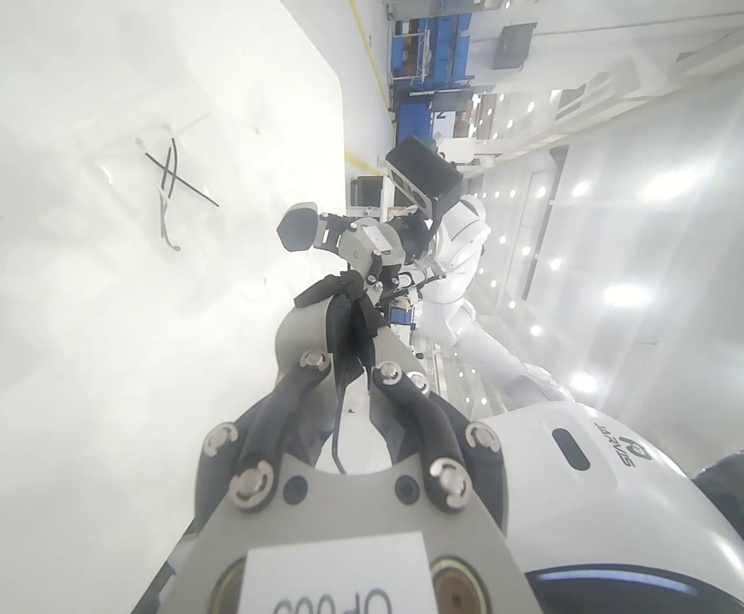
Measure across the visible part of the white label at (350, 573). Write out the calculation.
Physical size: about 3.3 cm
Opposite edges: (244, 573), (429, 573)
Size in pixels = 429 - 244 = 185 px
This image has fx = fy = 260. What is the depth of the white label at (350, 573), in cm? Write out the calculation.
Distance from the camera = focal length * physical size / size in pixels = 260 * 3.3 / 185 = 4.6 cm
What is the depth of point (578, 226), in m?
4.68
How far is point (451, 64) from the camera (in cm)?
413.2
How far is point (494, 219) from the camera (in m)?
6.31
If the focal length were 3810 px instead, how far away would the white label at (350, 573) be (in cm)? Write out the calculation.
Distance from the camera = focal length * physical size / size in pixels = 3810 * 3.3 / 185 = 68.0 cm
